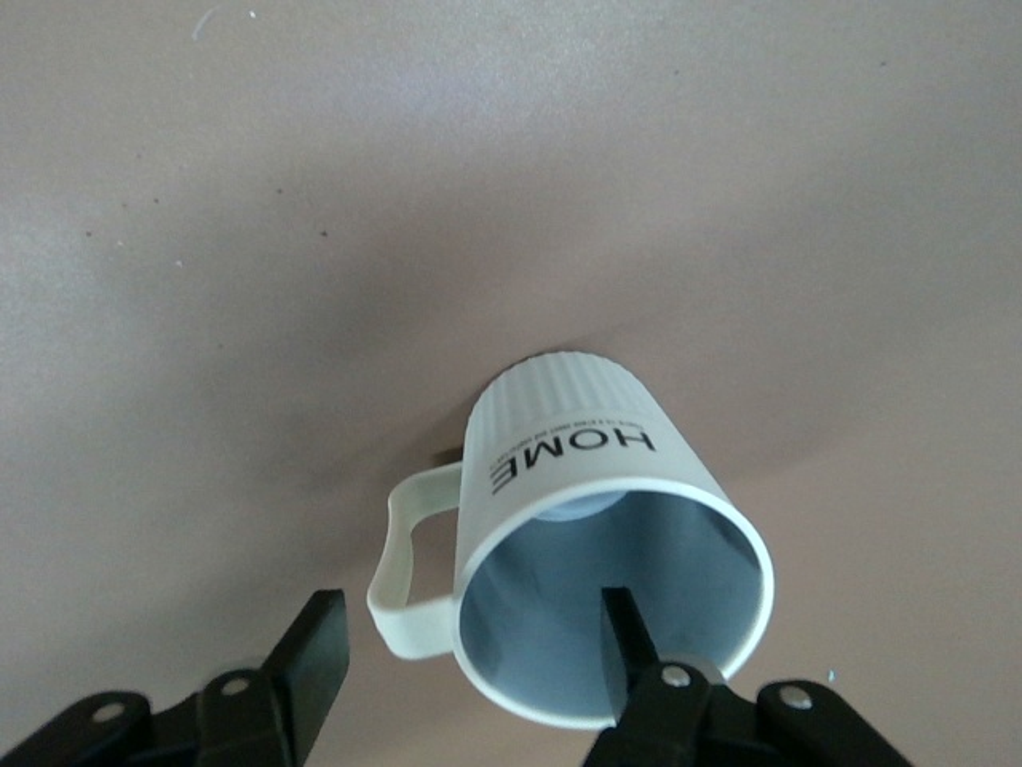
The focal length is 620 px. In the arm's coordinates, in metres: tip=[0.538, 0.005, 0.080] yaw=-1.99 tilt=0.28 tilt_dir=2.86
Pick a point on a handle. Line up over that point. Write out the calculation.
Handle: pixel (408, 560)
Where the gripper would land: (474, 611)
Error right in the picture ≈ -0.023 m
Error up in the picture ≈ -0.017 m (measured parallel to the ground, though from here the point appears above the landing spot)
Picture right, in the arm's axes = (cos(yaw), sin(yaw)) = (cos(-1.99), sin(-1.99)) = (-0.407, -0.913)
Picture up, in the arm's axes = (-sin(yaw), cos(yaw)) = (0.913, -0.407)
Move = error right · picture right + error up · picture up = -0.023 · (-0.407, -0.913) + (-0.017) · (0.913, -0.407) = (-0.006, 0.028) m
Target = tip + move = (0.538, 0.005) + (-0.006, 0.028) = (0.532, 0.033) m
Distance to move = √((-0.006)² + 0.028²) = 0.029 m
Already lined up (within 0.02 m)? 0.029 ≥ 0.02, so no
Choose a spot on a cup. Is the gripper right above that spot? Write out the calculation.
Cup: pixel (599, 545)
Where the gripper would land: (474, 611)
Error right in the picture ≈ 0.045 m
Error up in the picture ≈ -0.026 m (measured parallel to the ground, though from here the point appears above the landing spot)
Picture right, in the arm's axes = (cos(yaw), sin(yaw)) = (cos(-1.99), sin(-1.99)) = (-0.407, -0.913)
Picture up, in the arm's axes = (-sin(yaw), cos(yaw)) = (0.913, -0.407)
Move = error right · picture right + error up · picture up = 0.045 · (-0.407, -0.913) + (-0.026) · (0.913, -0.407) = (-0.042, -0.031) m
Target = tip + move = (0.538, 0.005) + (-0.042, -0.031) = (0.496, -0.026) m
Distance to move = √((-0.042)² + (-0.031)²) = 0.052 m
Lined up (within 0.02 m)? 0.052 ≥ 0.02, so no
